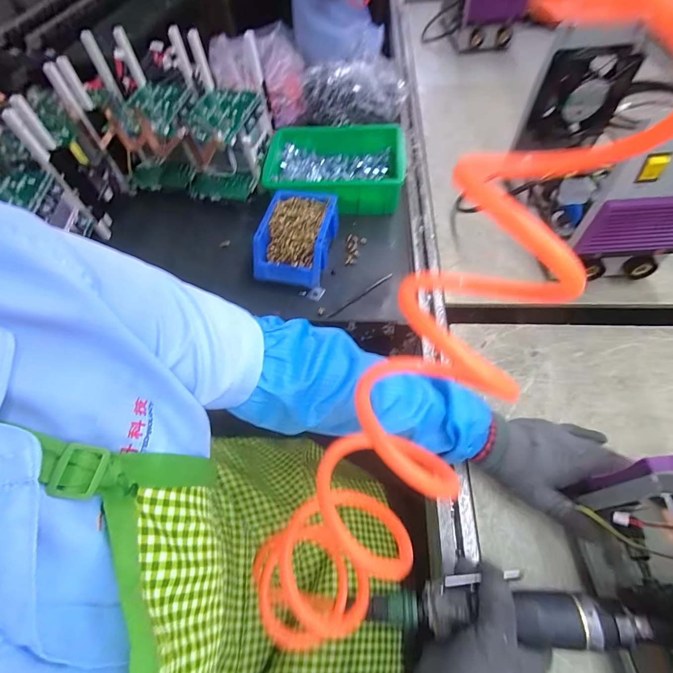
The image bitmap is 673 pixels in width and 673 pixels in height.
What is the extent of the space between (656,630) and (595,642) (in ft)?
0.17

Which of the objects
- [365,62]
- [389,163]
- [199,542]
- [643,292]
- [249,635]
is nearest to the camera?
[199,542]

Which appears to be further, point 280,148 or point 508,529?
point 280,148

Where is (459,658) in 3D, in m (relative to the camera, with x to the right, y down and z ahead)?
(0.093, 0.245, 0.268)

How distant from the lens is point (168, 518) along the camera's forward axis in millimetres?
241

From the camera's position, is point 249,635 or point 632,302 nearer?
point 249,635

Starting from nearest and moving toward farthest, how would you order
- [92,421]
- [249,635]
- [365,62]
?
1. [92,421]
2. [249,635]
3. [365,62]

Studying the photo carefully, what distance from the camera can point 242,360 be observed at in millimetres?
290

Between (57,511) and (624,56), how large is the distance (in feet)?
2.71

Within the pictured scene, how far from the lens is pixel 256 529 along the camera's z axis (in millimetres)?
445

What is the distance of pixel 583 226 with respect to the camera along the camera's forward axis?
451 mm

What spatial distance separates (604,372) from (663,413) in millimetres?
74

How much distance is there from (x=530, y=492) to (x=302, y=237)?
0.43m

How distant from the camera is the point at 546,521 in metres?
0.39

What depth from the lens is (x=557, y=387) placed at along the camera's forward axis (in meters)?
0.46

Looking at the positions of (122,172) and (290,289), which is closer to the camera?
(290,289)

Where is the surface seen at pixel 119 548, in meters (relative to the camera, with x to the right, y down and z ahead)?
(-0.121, 0.118, 0.196)

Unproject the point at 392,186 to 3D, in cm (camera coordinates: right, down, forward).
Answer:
(9.2, -24.6, 57.8)

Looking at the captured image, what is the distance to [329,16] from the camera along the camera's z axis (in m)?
1.24

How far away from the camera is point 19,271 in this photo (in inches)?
6.99

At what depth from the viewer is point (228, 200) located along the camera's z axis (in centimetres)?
65.9

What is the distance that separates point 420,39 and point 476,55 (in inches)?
7.16

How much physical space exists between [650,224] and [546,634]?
18.50 inches
